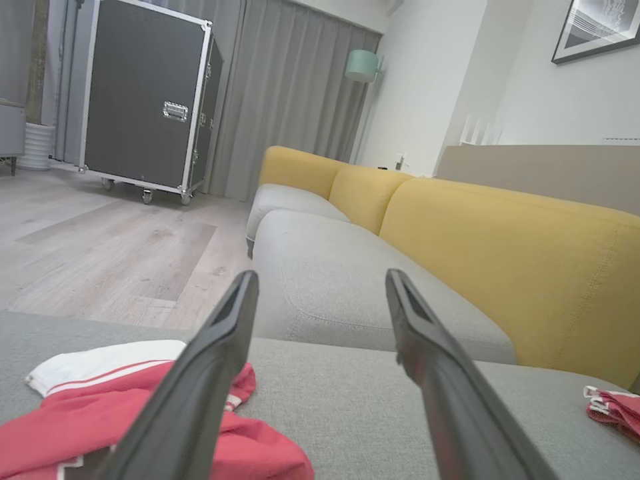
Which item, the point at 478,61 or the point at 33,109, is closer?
the point at 478,61

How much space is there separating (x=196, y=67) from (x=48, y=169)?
5.274ft

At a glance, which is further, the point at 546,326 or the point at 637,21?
the point at 637,21

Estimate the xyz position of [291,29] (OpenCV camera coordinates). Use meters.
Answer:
(-0.289, -2.108, 3.309)

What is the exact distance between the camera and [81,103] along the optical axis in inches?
119.84

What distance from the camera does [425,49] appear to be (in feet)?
7.80

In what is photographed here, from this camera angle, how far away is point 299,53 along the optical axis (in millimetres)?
3375

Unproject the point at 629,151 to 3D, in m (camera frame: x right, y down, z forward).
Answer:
(0.901, -0.261, 0.927)

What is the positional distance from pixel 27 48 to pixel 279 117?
2134 mm

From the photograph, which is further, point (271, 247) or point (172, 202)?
point (172, 202)

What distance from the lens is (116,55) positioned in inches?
83.50

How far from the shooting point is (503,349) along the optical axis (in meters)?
0.71

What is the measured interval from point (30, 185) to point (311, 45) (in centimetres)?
274.9

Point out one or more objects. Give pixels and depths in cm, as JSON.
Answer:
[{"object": "yellow upholstered backrest", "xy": [526, 267], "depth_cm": 80.5}]

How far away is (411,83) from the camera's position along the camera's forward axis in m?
2.51

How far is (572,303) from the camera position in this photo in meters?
0.69

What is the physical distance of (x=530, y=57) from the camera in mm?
1743

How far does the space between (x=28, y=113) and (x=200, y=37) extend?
1525 mm
